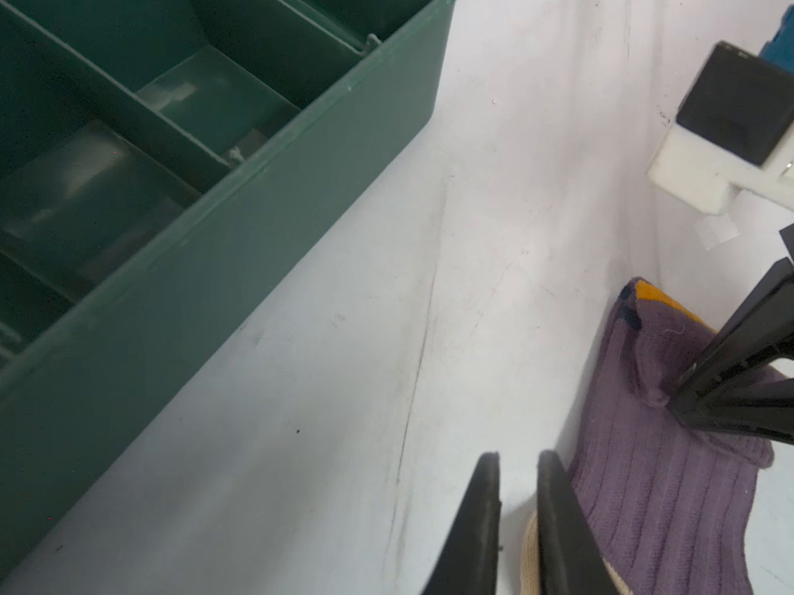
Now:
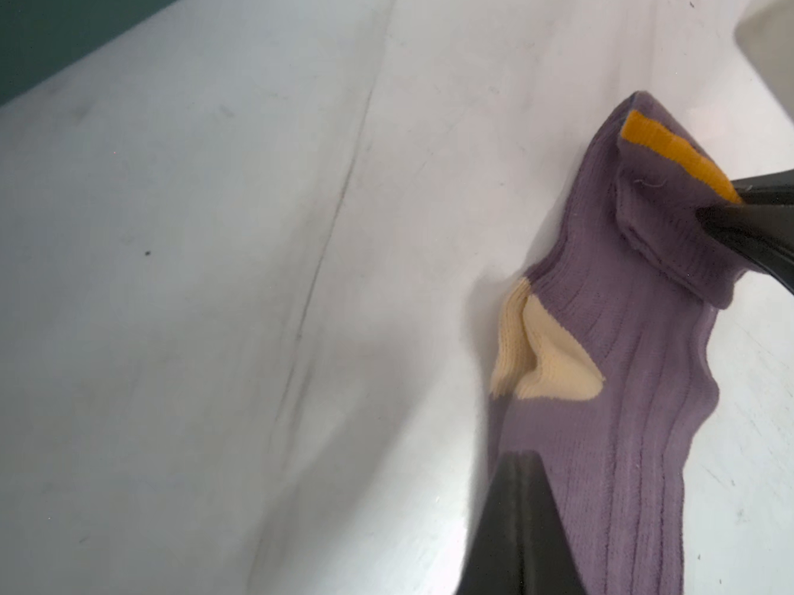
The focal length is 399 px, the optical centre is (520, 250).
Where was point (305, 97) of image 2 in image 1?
[390, 293]
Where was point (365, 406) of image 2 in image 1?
[449, 532]
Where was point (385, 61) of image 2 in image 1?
[441, 251]
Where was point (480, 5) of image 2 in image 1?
[507, 187]
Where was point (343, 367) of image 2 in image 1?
[431, 500]
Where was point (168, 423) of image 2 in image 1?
[317, 559]
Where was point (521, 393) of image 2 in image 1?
hidden
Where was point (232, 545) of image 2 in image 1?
out of view
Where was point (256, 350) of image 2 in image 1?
[370, 494]
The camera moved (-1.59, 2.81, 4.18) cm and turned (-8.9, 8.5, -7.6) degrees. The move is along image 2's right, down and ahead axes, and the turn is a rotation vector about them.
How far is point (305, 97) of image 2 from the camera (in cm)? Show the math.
Same point in image 1: (390, 293)
Lens distortion: small, but non-square pixels can throw off triangulation
Depth by eye: about 13.2 cm
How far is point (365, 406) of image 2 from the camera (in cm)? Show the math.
Same point in image 1: (449, 532)
Lens distortion: small, but non-square pixels can throw off triangulation
Depth by eye: about 12.4 cm
